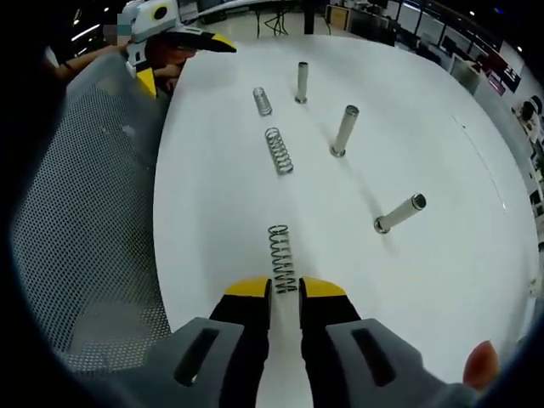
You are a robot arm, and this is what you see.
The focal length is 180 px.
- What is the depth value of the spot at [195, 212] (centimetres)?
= 15.2
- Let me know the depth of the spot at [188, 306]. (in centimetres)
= 11.8
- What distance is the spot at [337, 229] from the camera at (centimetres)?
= 14.3
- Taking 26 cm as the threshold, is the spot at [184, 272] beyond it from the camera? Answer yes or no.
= no
